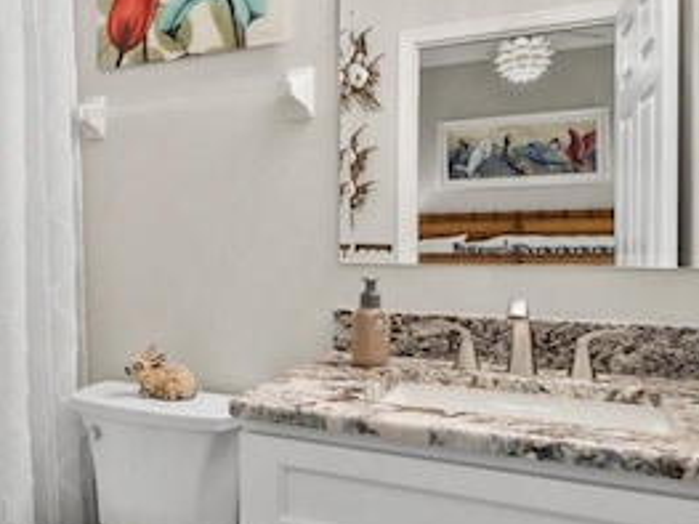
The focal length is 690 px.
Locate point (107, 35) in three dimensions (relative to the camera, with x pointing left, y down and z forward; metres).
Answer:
(0.68, -0.63, 1.84)

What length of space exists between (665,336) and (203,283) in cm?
102

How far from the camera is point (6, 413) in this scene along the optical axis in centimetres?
145

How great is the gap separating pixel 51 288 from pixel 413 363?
90 centimetres

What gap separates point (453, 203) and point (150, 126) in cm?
82

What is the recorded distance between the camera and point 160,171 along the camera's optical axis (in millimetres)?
1800

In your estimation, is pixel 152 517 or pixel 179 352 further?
pixel 179 352

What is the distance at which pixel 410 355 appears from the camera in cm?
160

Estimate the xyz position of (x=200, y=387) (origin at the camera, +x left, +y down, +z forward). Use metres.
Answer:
(0.40, 0.32, 1.75)

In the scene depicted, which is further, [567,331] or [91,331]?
[91,331]

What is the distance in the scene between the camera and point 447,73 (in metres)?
1.60

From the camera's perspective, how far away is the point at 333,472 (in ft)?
3.65

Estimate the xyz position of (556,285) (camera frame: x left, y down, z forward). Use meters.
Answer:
(-0.40, 0.05, 1.55)

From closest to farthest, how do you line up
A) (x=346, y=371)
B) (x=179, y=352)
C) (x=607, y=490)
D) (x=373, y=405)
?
(x=607, y=490)
(x=373, y=405)
(x=346, y=371)
(x=179, y=352)

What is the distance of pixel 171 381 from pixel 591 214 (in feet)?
3.18

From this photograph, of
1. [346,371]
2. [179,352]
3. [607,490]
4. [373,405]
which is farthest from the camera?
[179,352]

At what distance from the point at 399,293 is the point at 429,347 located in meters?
0.14

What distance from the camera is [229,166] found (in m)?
1.75

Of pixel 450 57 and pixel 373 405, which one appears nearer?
pixel 373 405

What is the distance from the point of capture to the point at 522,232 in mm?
1559

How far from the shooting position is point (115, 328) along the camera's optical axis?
1.85 meters

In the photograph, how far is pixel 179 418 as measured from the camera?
1.47 m

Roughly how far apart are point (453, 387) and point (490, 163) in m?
0.49
